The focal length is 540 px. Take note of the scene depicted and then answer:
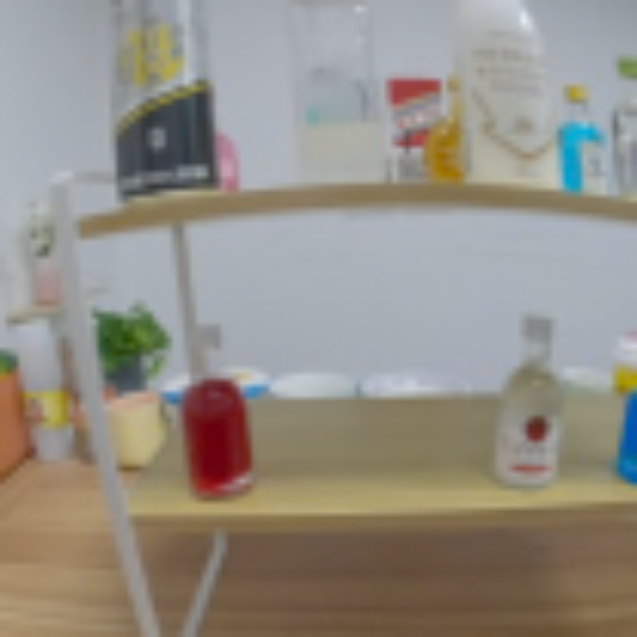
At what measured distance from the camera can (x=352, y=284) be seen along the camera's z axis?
212.1cm

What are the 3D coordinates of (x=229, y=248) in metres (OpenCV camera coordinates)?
(-0.345, -0.290, 2.112)

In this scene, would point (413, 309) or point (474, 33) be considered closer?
point (474, 33)

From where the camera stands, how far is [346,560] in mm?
474

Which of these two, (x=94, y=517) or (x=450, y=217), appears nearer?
(x=94, y=517)

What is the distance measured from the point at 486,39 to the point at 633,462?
0.26 metres

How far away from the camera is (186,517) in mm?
279

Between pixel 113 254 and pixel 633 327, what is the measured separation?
223.1 centimetres

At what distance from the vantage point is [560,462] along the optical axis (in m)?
0.32

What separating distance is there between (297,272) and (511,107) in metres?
1.88

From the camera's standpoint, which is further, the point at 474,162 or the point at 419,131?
the point at 419,131

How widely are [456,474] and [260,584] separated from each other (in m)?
0.24

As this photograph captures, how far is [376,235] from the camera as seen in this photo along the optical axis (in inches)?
81.90

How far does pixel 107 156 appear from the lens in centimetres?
205.1

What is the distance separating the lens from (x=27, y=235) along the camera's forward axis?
53.90 inches

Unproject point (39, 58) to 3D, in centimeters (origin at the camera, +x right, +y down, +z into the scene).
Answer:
(-89.1, -96.3, 148.4)

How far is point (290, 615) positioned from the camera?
0.40m

